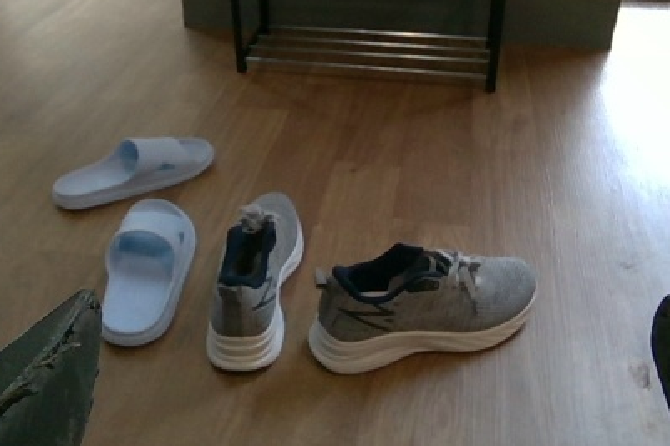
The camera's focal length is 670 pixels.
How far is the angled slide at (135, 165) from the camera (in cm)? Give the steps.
Real size ≈ 23.6 cm
Endpoints: (53, 188), (212, 145)
Size in the image = √((212 − 53)² + (188 − 145)²) = 165 px
Distance from the camera = focal length × real size / size in the image = 670 × 23.6 / 165 = 95.8 cm
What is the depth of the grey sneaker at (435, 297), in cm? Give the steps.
Real size ≈ 25.4 cm
Endpoints: (316, 319), (533, 279)
Size in the image = √((533 − 316)² + (319 − 279)²) = 221 px
Distance from the camera = focal length × real size / size in the image = 670 × 25.4 / 221 = 77.0 cm
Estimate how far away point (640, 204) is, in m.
0.957
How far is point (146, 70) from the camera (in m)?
1.345
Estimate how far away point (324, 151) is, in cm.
108.6
